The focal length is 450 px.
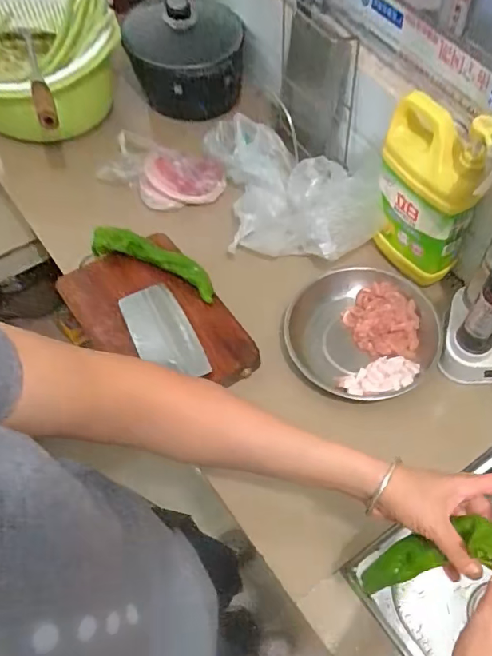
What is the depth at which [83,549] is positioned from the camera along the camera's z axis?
0.23 metres

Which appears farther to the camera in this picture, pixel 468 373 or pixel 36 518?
pixel 468 373

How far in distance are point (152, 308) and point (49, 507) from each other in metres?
0.51

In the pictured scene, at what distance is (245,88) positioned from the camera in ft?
3.15

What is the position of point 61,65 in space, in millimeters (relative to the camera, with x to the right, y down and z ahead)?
(-256, -365, 889)

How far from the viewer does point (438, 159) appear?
0.61 m

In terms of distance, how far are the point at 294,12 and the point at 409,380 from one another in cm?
56.9

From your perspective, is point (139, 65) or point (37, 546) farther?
point (139, 65)

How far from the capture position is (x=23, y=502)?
21.8 centimetres

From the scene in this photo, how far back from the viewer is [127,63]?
3.363ft

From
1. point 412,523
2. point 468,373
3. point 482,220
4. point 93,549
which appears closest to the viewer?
point 93,549

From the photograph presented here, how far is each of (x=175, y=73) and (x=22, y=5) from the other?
24.3cm

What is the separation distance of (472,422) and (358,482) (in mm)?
332

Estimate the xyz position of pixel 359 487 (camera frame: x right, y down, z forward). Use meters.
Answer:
(0.102, 0.143, 0.366)

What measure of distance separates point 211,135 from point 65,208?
341 mm

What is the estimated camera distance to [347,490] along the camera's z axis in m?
0.37

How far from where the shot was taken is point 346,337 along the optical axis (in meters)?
0.69

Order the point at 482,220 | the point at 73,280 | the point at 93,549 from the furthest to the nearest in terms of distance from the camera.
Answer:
the point at 73,280 > the point at 482,220 > the point at 93,549

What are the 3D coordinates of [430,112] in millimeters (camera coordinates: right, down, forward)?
(235, -247, 602)

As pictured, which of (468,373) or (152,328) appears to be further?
(152,328)

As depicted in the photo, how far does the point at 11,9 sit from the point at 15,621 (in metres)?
1.05

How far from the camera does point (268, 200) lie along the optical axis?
81.0cm

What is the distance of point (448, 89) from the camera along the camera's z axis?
655mm
